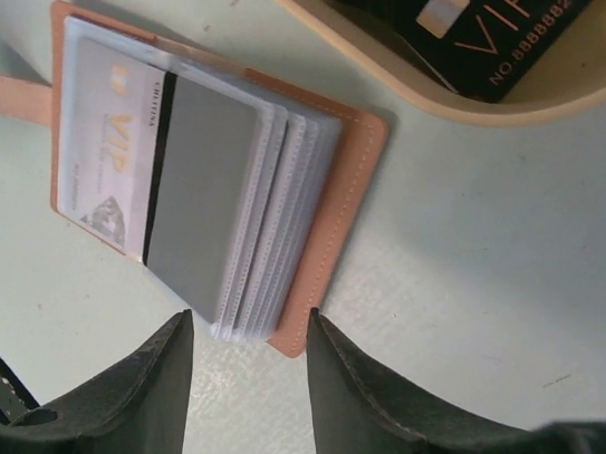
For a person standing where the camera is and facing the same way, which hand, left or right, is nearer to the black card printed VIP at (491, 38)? right
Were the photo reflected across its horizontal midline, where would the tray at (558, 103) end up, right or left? right
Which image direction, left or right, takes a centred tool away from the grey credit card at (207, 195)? right
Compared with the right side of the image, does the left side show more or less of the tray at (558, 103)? less
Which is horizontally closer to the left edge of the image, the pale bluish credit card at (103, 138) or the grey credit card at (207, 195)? the pale bluish credit card
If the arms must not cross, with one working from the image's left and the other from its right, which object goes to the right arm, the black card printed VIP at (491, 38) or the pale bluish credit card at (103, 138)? the black card printed VIP
